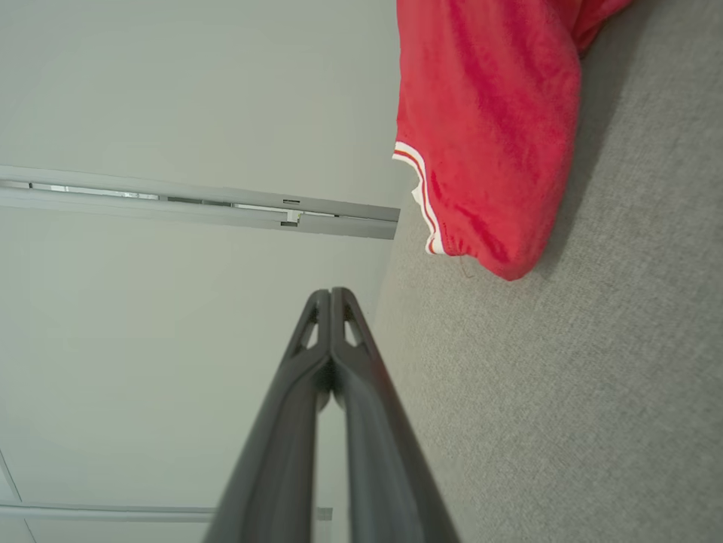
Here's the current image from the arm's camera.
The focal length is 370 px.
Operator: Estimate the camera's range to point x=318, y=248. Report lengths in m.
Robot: 0.582
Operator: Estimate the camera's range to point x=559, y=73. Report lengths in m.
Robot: 0.148
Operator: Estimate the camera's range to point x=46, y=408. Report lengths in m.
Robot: 0.611
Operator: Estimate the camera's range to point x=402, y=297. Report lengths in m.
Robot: 0.298
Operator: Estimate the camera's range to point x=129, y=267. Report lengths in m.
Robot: 0.480
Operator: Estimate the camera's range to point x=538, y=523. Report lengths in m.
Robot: 0.168
